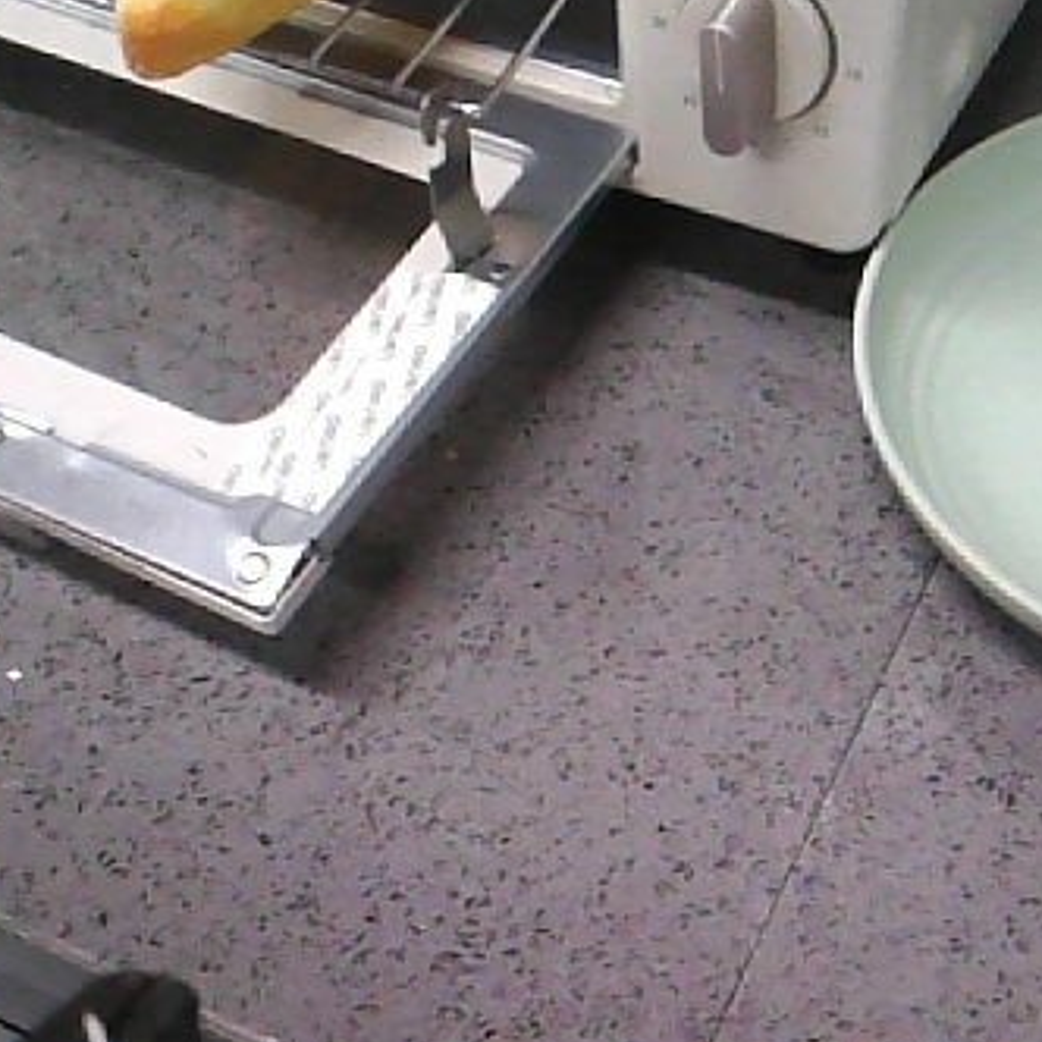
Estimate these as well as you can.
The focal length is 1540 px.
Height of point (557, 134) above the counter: 0.041 metres
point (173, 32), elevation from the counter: 0.087 metres
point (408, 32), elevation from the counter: 0.043 metres
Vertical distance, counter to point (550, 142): 0.041 metres
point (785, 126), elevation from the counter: 0.060 metres
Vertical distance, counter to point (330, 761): 0.000 metres
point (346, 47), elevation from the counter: 0.042 metres
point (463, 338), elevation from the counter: 0.041 metres
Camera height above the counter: 0.283 metres
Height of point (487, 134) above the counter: 0.040 metres
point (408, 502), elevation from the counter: 0.000 metres
